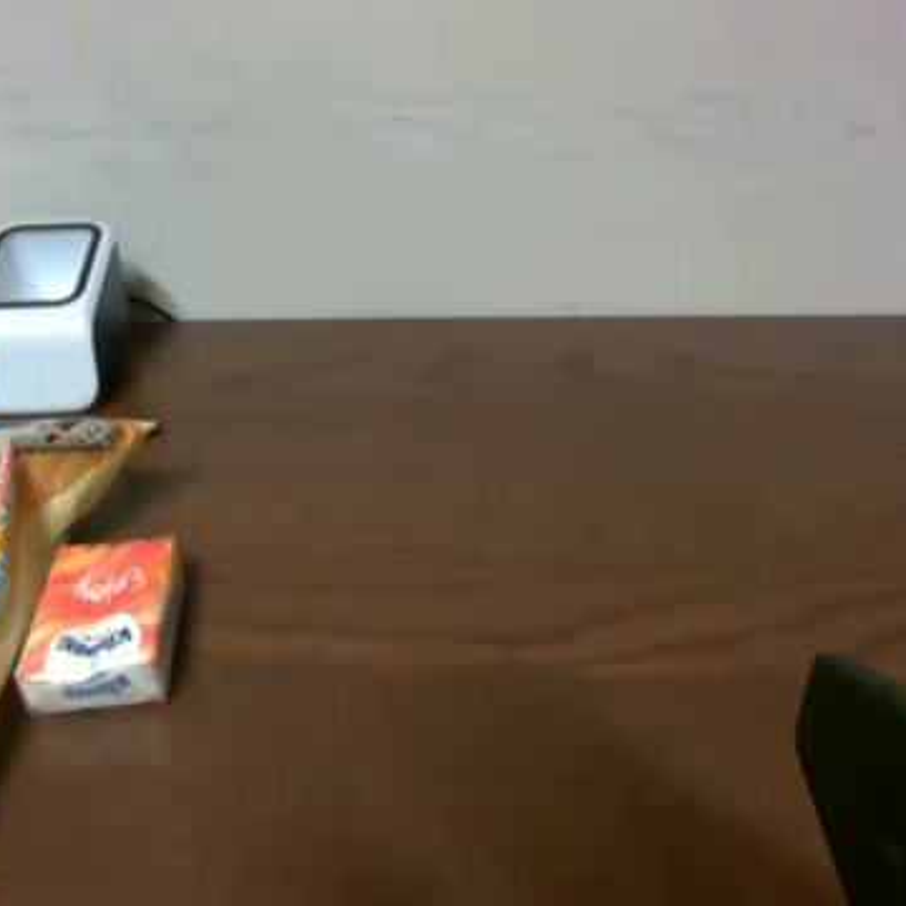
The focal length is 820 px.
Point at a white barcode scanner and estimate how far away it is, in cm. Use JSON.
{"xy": [39, 315], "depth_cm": 48.1}
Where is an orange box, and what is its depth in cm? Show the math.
Pixel: (96, 658)
Endpoints: (31, 632), (174, 618)
Size in the image = √((174 - 31)² + (632 - 618)²) = 144 px
Physical size ≈ 5.3 cm
Distance from the camera = focal length · physical size / size in the image = 820 · 5.3 / 144 = 30.2 cm
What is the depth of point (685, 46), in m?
0.509
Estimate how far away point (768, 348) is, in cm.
54.4
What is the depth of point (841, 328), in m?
0.567
